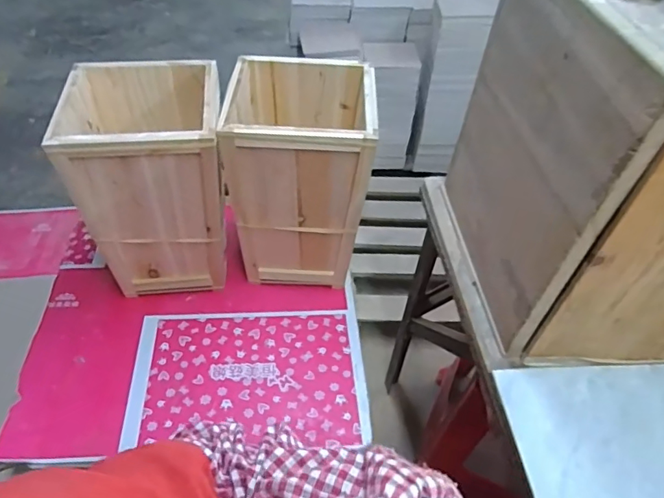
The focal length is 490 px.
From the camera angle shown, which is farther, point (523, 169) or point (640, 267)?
point (523, 169)

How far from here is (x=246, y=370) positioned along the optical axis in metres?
0.889

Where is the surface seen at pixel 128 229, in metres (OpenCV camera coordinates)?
(-0.361, -0.034, 0.857)

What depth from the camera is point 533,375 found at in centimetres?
61.4

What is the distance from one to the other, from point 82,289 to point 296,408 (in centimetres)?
52.2

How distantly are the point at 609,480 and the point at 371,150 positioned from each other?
1.713ft

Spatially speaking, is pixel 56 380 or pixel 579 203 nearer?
pixel 579 203

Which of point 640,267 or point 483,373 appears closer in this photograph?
point 640,267

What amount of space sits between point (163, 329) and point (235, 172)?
0.350 metres

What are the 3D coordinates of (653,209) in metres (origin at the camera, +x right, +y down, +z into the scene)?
(0.279, -0.034, 0.450)

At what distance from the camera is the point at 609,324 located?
578 millimetres

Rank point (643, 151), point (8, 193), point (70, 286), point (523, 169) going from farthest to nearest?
point (8, 193) > point (70, 286) > point (523, 169) > point (643, 151)

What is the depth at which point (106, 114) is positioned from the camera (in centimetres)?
91.8

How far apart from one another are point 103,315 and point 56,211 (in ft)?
2.506

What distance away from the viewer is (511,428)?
0.558 metres

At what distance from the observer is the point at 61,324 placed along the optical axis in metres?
0.939

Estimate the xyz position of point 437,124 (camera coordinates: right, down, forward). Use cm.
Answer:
(35.7, -42.7, 174.6)

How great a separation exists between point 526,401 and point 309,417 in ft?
1.253

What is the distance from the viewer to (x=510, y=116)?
62.0 centimetres

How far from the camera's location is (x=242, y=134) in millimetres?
751

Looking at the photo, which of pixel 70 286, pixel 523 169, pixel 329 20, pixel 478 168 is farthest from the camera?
pixel 329 20

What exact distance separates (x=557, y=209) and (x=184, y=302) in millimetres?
730

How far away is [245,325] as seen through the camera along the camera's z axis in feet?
3.158
